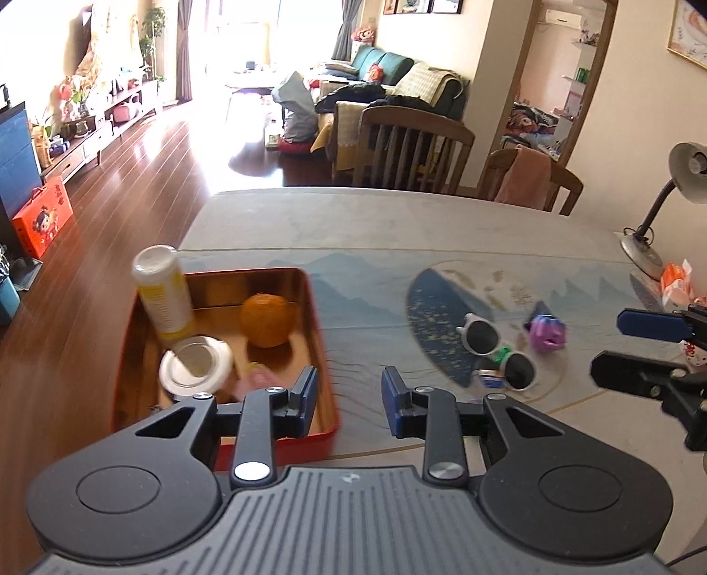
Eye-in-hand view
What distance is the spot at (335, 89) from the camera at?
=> Approximately 87.4 inches
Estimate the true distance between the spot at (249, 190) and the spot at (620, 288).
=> Approximately 31.2 inches
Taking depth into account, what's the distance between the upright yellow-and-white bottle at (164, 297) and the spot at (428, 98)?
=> Approximately 84.7 inches
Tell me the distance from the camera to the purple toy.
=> Approximately 14.2 inches
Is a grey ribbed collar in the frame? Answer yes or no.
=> No
